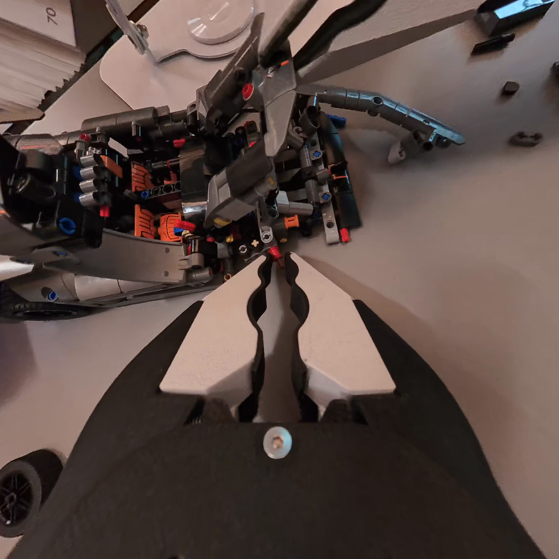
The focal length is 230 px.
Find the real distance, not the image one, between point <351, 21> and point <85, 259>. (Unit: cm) About 13 cm
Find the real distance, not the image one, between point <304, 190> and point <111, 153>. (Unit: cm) About 13 cm
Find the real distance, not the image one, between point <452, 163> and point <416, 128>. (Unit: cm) About 4 cm
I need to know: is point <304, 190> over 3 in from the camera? Yes
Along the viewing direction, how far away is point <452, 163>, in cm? About 16 cm
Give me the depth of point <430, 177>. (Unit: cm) About 16 cm
